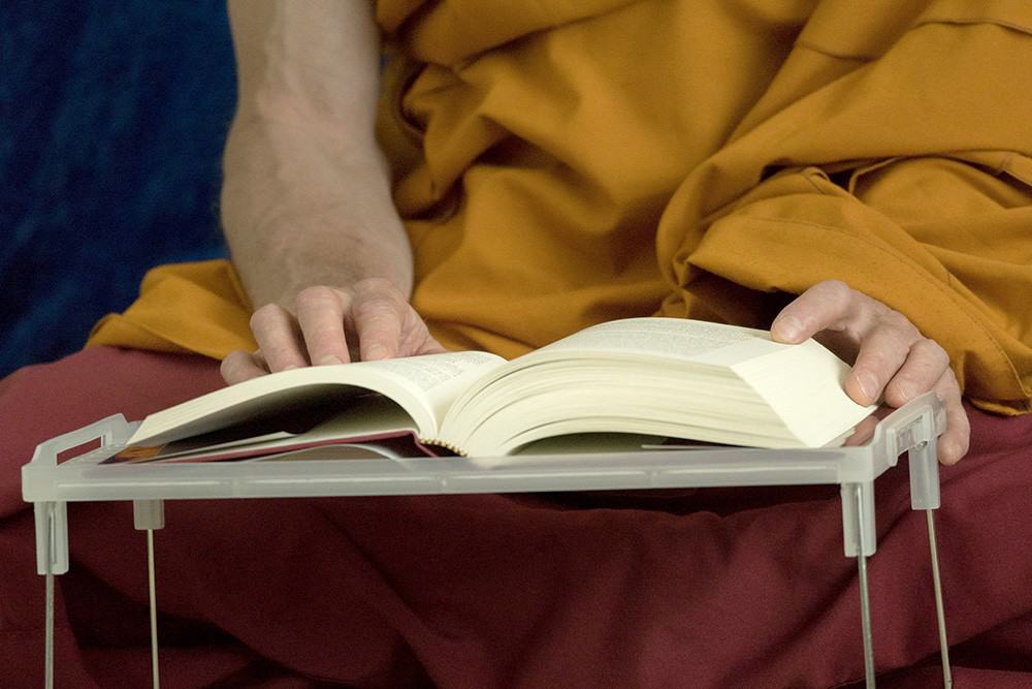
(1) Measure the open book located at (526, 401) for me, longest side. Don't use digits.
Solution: twenty-nine centimetres
